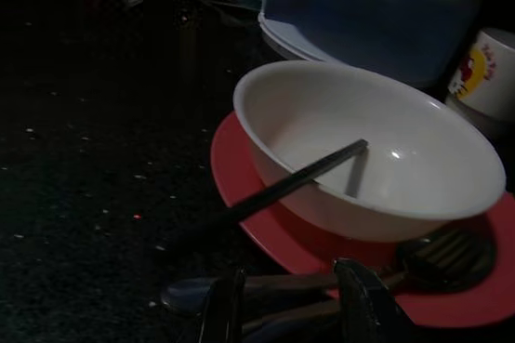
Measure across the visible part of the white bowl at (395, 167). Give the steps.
Real size ≈ 13.1 cm
Edge pixels: (235, 108), (492, 204)
Size in the image = sqrt((492 - 235)^2 + (204 - 108)^2) = 274 px
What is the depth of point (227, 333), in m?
0.077
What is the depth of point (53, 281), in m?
0.151
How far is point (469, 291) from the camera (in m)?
0.189
